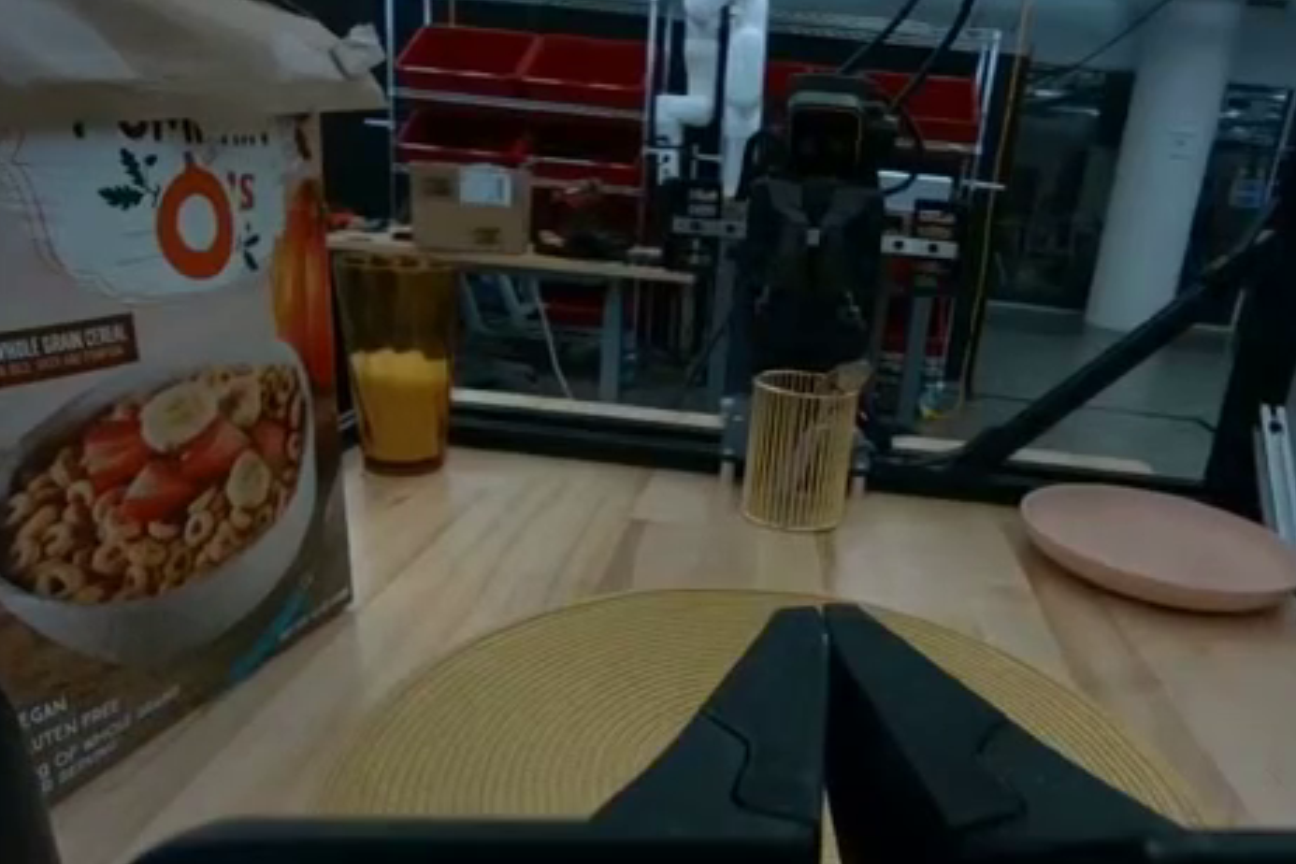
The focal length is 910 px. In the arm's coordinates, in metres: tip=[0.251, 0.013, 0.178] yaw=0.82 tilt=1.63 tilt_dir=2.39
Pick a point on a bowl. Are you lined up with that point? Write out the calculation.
Bowl: at (144, 629)
Where the gripper would land if lowered vertically: below the image
Error right in the image ~ -0.236 m
Error up in the image ~ 0.223 m
Image right, in the arm's axes = (cos(yaw), sin(yaw)) = (cos(0.82), sin(0.82)) = (0.682, 0.731)
Image up, in the arm's axes = (-sin(yaw), cos(yaw)) = (-0.731, 0.682)
Move = error right * image right + error up * image up = -0.236 * (0.682, 0.731) + 0.223 * (-0.731, 0.682) = (-0.324, -0.020) m
Goal = tip + move = (0.251, 0.013) + (-0.324, -0.020) = (-0.073, -0.007) m
Distance to move = sqrt((-0.324)**2 + (-0.020)**2) = 0.325 m
Lined up (within 0.02 m)? 0.325 >= 0.02, so no
